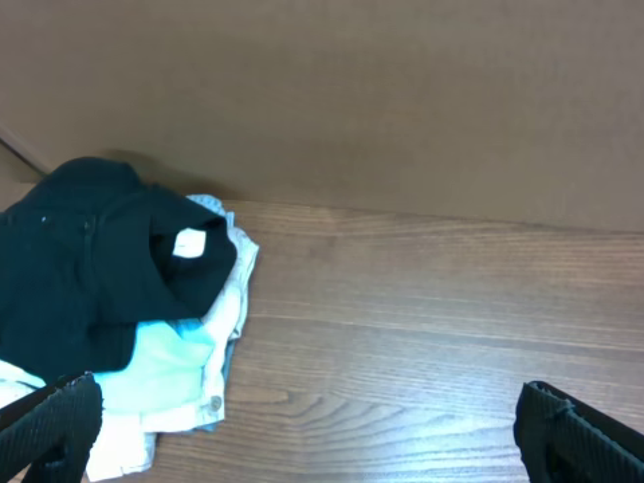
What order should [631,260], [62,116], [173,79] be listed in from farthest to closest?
[631,260] > [62,116] > [173,79]

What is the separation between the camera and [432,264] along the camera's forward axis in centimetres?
57.4

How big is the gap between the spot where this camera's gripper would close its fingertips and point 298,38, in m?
0.320

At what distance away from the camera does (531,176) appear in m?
0.488

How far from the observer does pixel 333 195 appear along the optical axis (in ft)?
1.896

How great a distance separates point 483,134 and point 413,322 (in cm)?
23.6

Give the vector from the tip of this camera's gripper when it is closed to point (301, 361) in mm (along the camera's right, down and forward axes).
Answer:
(-22, 110, 426)

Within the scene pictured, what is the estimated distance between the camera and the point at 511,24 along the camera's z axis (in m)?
0.316

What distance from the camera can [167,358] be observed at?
41.0cm

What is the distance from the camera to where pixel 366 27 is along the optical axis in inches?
13.07

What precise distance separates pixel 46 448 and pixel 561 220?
616 millimetres

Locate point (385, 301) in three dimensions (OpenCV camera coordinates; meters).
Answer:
(0.080, 0.075, 0.553)

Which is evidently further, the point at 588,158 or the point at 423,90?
the point at 588,158

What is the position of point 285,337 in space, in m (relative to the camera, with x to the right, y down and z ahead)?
(-0.046, 0.118, 0.536)

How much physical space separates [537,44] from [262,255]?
15.44 inches

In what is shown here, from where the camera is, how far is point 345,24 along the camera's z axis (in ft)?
1.087

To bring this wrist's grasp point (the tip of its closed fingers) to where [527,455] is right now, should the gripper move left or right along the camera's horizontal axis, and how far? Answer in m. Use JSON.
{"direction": "right", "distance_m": 0.047}

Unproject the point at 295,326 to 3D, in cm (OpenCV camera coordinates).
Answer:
(-3.3, 10.6, 54.2)

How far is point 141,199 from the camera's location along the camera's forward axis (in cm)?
41.5

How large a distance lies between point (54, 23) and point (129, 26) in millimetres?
67

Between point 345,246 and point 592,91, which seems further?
point 345,246

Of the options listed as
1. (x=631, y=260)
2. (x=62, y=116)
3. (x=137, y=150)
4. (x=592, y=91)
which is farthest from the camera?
(x=631, y=260)

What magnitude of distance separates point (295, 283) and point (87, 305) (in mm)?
262

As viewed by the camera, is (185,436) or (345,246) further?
(345,246)

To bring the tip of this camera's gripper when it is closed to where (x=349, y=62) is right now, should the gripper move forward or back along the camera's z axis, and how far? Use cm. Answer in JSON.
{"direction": "forward", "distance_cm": 26.9}

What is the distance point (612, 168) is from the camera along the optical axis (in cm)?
45.7

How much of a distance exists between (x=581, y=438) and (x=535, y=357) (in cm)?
49.7
